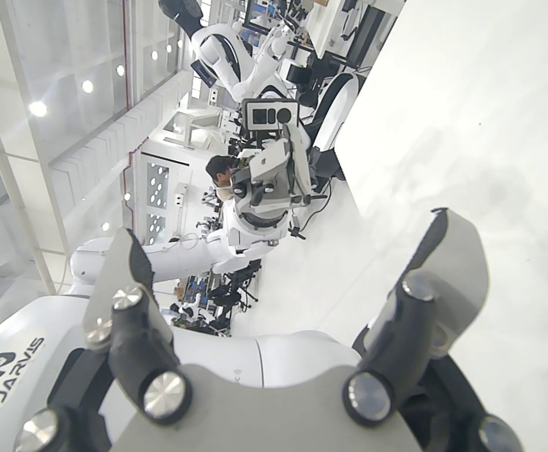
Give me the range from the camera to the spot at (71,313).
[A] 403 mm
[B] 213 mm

A

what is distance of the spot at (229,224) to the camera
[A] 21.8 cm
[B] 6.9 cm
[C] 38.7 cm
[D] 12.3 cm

C

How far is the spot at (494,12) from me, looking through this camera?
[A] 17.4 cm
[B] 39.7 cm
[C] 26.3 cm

C

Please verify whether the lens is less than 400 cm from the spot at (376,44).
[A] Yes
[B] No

A

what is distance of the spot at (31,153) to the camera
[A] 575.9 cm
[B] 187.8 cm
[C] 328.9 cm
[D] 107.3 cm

C

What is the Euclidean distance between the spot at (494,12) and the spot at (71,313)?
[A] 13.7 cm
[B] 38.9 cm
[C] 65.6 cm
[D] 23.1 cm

C

